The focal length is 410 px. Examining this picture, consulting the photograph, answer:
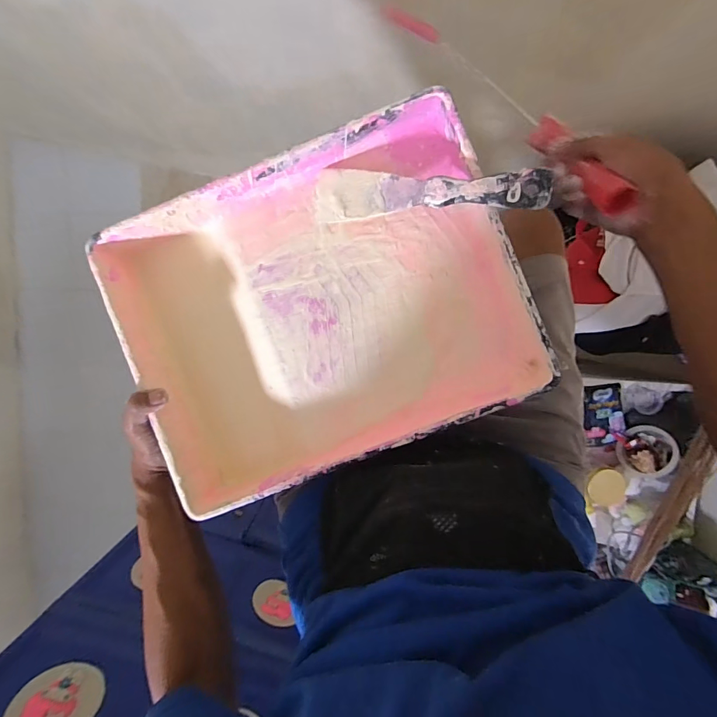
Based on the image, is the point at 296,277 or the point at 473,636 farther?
the point at 296,277

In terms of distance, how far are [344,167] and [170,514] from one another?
1.247ft

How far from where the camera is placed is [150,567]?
1.269 ft

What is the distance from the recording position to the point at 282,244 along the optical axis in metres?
0.406

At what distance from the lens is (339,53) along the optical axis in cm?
96.2

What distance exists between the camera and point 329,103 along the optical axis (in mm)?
1135

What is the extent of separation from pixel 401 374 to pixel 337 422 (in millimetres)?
78

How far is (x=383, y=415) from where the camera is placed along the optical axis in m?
0.390

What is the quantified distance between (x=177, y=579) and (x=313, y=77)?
1.153 meters

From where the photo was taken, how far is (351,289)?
398 mm

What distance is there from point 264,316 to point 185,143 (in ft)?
5.827

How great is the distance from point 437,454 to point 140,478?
0.290 metres

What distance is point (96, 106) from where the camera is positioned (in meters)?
1.486

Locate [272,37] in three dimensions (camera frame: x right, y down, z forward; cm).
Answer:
(-20.4, -76.6, 98.1)

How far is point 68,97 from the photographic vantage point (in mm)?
1436

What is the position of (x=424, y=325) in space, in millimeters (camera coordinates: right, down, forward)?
(62, -31, 387)

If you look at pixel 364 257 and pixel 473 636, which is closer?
pixel 473 636

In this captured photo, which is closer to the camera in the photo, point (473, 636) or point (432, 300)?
point (473, 636)

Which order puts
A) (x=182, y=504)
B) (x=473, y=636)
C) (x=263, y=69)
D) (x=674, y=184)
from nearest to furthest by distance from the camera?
(x=473, y=636), (x=674, y=184), (x=182, y=504), (x=263, y=69)

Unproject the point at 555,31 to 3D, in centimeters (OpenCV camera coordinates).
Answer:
(38.5, -63.8, 80.5)

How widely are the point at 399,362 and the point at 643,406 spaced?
0.894 metres

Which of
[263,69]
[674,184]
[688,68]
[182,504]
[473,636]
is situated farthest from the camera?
[263,69]

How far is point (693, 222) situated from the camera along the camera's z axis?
12.49 inches
